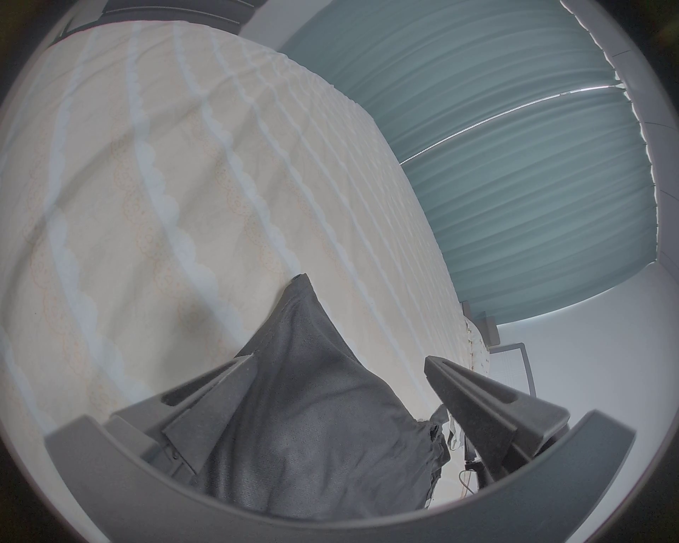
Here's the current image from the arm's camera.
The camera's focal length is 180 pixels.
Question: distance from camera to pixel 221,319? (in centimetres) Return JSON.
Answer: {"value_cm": 11.0}

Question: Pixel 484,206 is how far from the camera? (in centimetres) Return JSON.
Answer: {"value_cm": 108.0}

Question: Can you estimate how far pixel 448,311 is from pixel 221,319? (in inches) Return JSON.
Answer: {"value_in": 34.1}

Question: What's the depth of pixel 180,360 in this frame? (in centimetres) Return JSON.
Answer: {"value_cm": 8.2}

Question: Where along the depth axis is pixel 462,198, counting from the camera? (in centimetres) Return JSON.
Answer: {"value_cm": 113.2}

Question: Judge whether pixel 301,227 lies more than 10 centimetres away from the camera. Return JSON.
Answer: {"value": true}

